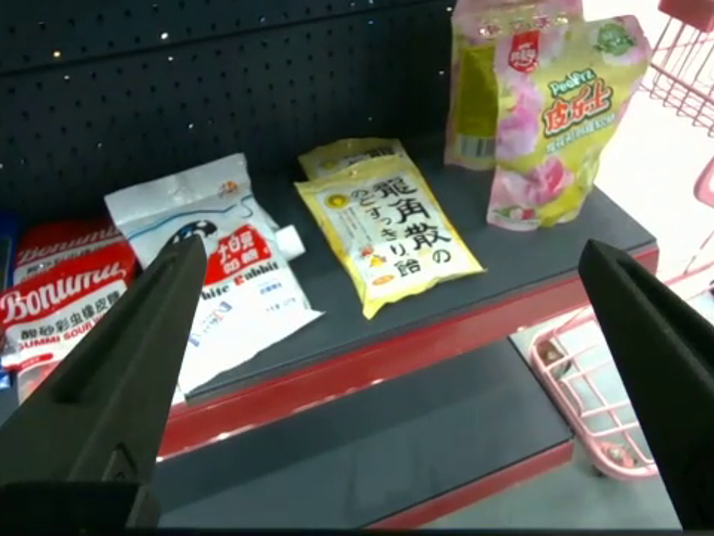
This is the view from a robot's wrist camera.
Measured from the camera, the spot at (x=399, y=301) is 0.464 m away.
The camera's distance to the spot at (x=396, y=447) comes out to 0.753 m.
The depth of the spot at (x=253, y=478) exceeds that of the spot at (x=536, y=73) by 0.282 m.
